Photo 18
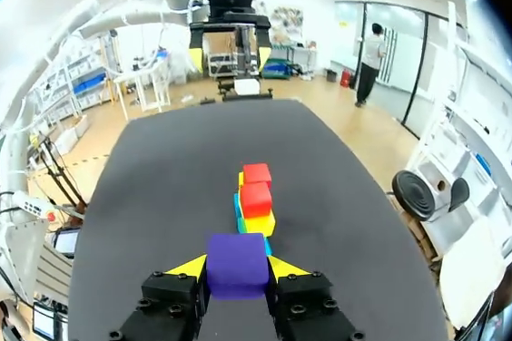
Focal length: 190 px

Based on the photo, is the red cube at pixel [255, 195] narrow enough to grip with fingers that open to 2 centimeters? no
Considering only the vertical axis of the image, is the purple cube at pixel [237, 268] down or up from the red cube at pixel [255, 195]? down
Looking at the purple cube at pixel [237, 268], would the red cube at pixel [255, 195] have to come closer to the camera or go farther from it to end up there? closer
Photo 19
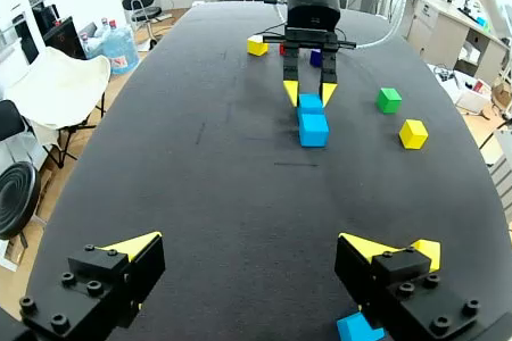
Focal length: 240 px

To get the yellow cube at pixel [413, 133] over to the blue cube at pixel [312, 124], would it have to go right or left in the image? left
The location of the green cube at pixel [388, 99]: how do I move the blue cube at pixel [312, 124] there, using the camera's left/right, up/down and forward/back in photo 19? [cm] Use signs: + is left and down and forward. (-13.9, -4.7, 3.5)
